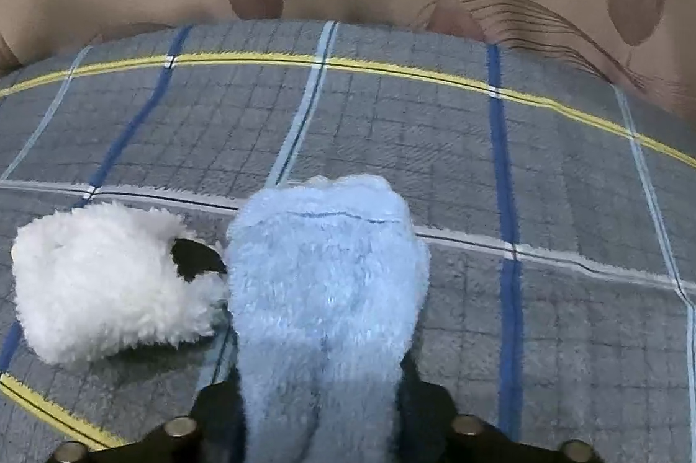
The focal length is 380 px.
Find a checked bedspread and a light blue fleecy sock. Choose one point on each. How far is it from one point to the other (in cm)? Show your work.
Checked bedspread: at (606, 208), depth ≈ 15.4 cm
Light blue fleecy sock: at (326, 332), depth ≈ 9.9 cm
Difference across the image ≈ 14.9 cm
Depth difference = 15.4 - 9.9 = 5.5 cm
Straight-line distance = sqrt(difference across the image^2 + depth difference^2) = sqrt(14.9^2 + 5.5^2) = 15.9 cm
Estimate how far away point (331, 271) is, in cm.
10.5
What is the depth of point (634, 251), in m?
0.140
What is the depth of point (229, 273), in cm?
11.0
